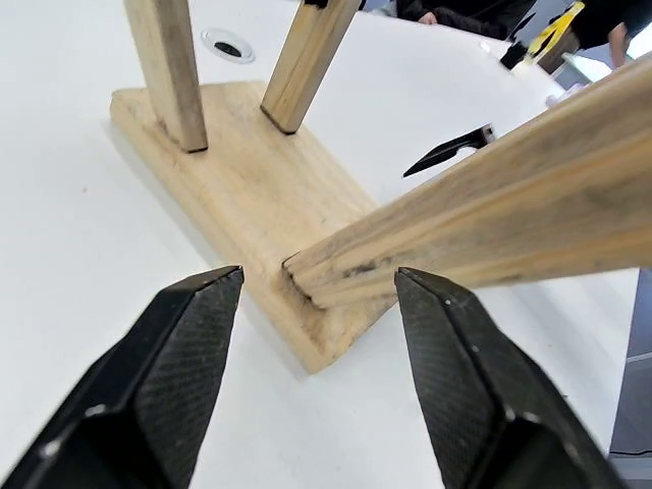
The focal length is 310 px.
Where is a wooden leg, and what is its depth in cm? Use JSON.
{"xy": [318, 30], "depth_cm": 21.3}
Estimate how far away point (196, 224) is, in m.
0.20
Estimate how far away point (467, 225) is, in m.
0.10
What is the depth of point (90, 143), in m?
0.20
